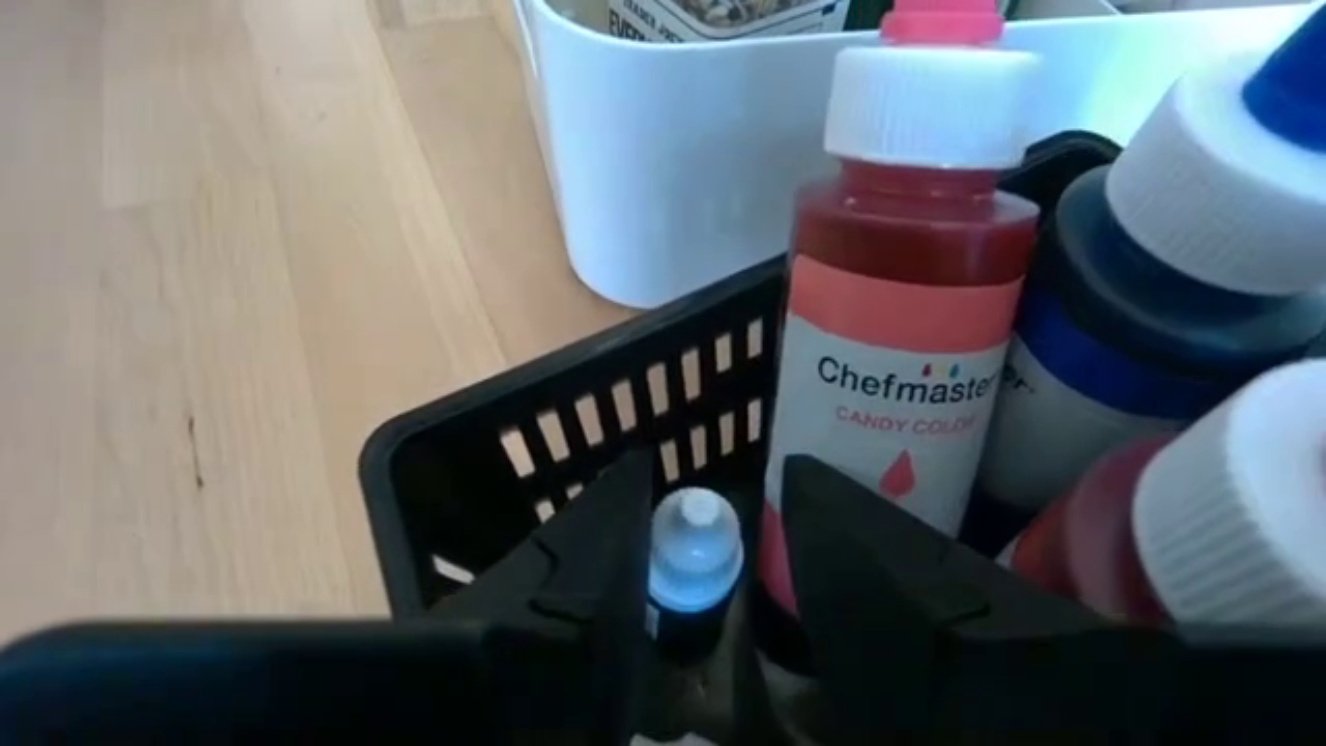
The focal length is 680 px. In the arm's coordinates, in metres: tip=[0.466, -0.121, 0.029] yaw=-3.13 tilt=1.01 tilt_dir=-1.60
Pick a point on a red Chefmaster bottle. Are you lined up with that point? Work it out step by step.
Red Chefmaster bottle: pixel (894, 311)
Where the gripper would land if lowered vertically: (723, 488)
Error right in the picture ≈ 0.020 m
Error up in the picture ≈ 0.012 m
Picture right, in the arm's axes = (cos(yaw), sin(yaw)) = (cos(-3.13), sin(-3.13)) = (-1.000, -0.012)
Picture up, in the arm's axes = (-sin(yaw), cos(yaw)) = (0.012, -1.000)
Move = error right × picture right + error up × picture up = 0.020 × (-1.000, -0.012) + 0.012 × (0.012, -1.000) = (-0.020, -0.012) m
New position = tip + move = (0.466, -0.121) + (-0.020, -0.012) = (0.446, -0.133) m
Length of the move = √((-0.020)² + (-0.012)²) = 0.023 m
Lined up (within 0.02 m)? 0.023 ≥ 0.02, so no
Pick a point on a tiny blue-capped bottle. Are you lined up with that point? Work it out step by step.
Tiny blue-capped bottle: pixel (695, 543)
Where the gripper would land if lowered vertically: (723, 488)
Error right in the picture ≈ -0.005 m
Error up in the picture ≈ -0.009 m
Picture right, in the arm's axes = (cos(yaw), sin(yaw)) = (cos(-3.13), sin(-3.13)) = (-1.000, -0.012)
Picture up, in the arm's axes = (-sin(yaw), cos(yaw)) = (0.012, -1.000)
Move = error right × picture right + error up × picture up = -0.005 × (-1.000, -0.012) + (-0.009) × (0.012, -1.000) = (0.005, 0.009) m
New position = tip + move = (0.466, -0.121) + (0.005, 0.009) = (0.471, -0.112) m
Length of the move = √(0.005² + 0.009²) = 0.010 m
Lined up (within 0.02 m)? 0.010 < 0.02, so yes
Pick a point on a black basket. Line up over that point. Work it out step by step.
Black basket: pixel (537, 467)
Where the gripper would land if lowered vertically: (723, 488)
Error right in the picture ≈ -0.032 m
Error up in the picture ≈ 0.007 m
Picture right, in the arm's axes = (cos(yaw), sin(yaw)) = (cos(-3.13), sin(-3.13)) = (-1.000, -0.012)
Picture up, in the arm's axes = (-sin(yaw), cos(yaw)) = (0.012, -1.000)
Move = error right × picture right + error up × picture up = -0.032 × (-1.000, -0.012) + 0.007 × (0.012, -1.000) = (0.032, -0.007) m
New position = tip + move = (0.466, -0.121) + (0.032, -0.007) = (0.498, -0.128) m
Length of the move = √(0.032² + (-0.007)²) = 0.033 m
Already lined up (within 0.02 m)? 0.033 ≥ 0.02, so no
